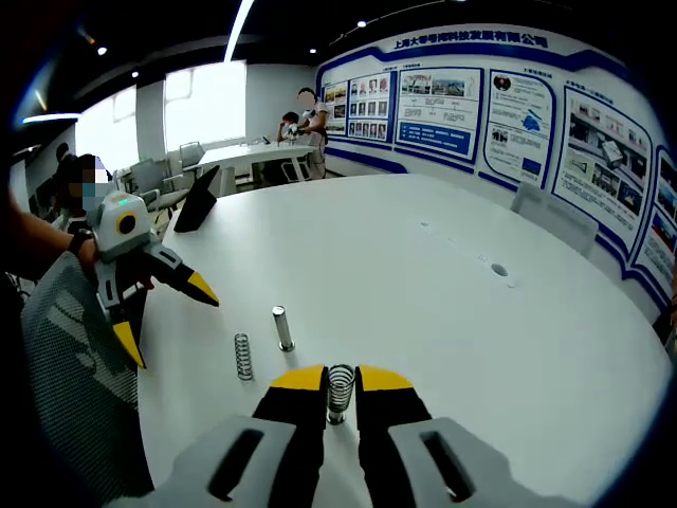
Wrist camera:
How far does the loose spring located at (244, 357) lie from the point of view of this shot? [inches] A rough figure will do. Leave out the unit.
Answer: 8
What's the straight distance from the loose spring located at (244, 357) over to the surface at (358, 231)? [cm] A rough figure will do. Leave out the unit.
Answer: 33
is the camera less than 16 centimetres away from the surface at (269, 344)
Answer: No
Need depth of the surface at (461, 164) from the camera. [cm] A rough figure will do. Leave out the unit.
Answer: 193
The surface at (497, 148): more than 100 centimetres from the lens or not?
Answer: Yes
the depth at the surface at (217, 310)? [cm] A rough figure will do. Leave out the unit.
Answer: 26
